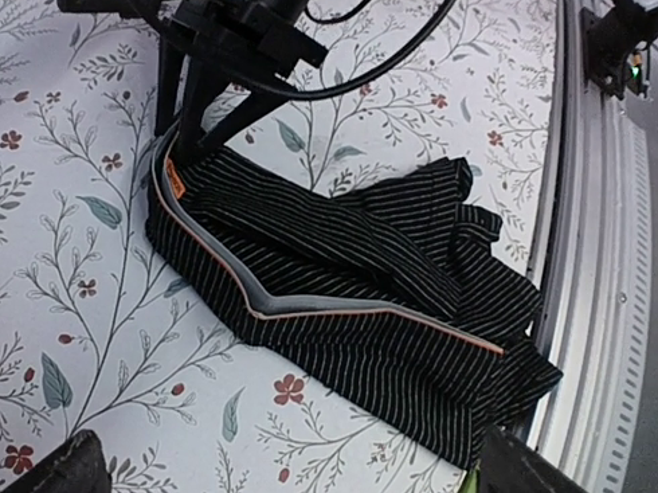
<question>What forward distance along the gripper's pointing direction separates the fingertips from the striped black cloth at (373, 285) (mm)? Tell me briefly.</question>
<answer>I'd say 170 millimeters.</answer>
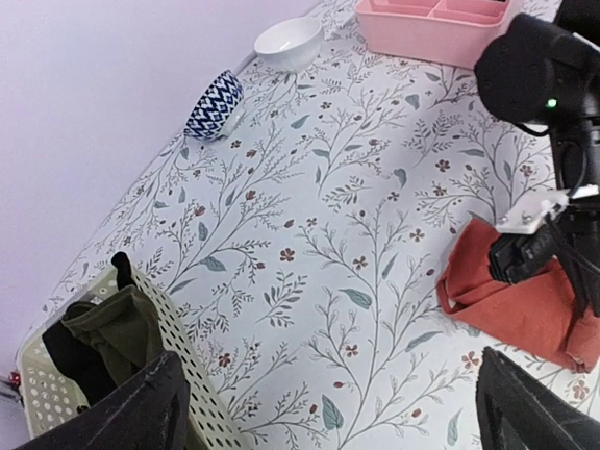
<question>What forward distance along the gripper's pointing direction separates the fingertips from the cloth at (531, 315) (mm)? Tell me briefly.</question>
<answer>I'd say 124 millimeters.</answer>
